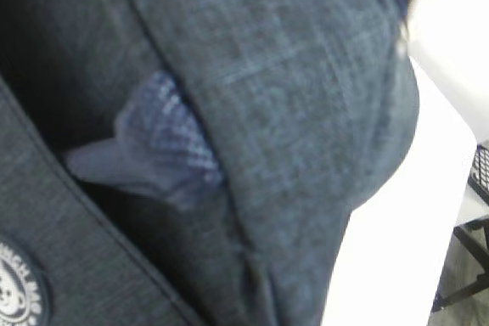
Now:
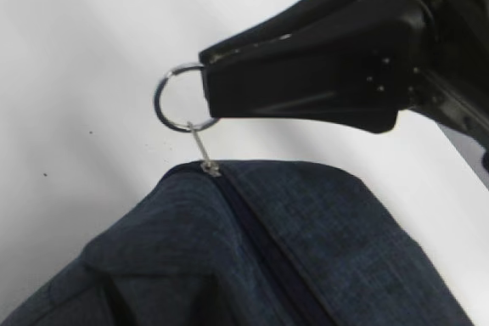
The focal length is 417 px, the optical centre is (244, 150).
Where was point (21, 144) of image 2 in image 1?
out of view
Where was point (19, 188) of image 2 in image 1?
out of view
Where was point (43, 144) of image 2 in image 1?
out of view
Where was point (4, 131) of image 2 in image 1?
out of view
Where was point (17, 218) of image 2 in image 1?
out of view
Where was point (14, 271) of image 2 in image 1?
out of view
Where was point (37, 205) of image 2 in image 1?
out of view
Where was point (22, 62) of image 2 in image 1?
out of view
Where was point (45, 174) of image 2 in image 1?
out of view
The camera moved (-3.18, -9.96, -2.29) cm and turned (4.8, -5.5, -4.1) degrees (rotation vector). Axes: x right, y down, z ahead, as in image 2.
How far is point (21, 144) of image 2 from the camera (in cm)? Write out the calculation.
In image 1: out of view, so can't triangulate
Estimated depth: about 31.2 cm
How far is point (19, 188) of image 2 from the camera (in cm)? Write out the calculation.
In image 1: out of view, so can't triangulate
Estimated depth: about 29.7 cm
